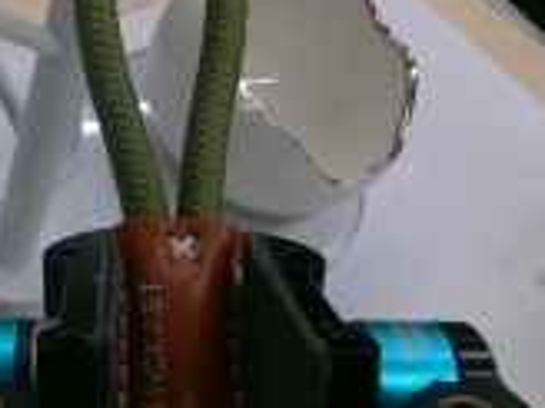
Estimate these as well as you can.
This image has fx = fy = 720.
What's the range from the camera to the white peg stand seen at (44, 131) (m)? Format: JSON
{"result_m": 0.243}
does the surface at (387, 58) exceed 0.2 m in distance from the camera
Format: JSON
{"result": true}
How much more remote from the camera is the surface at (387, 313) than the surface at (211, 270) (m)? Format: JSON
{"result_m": 0.306}
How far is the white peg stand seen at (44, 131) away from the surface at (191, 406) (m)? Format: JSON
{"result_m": 0.173}
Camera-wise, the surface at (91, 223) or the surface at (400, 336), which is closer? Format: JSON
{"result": "surface at (400, 336)"}
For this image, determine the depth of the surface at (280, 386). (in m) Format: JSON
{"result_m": 0.085}
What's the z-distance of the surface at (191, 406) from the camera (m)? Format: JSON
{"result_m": 0.093}
